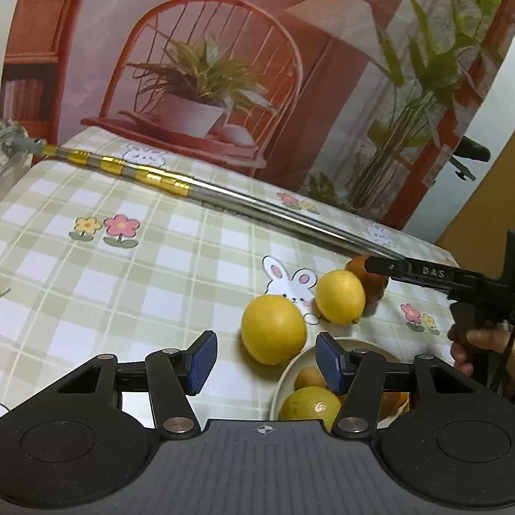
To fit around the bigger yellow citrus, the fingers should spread 5.3 cm.
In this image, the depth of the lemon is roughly 29.1 cm.
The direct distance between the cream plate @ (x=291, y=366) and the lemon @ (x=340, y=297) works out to 10.1 cm.
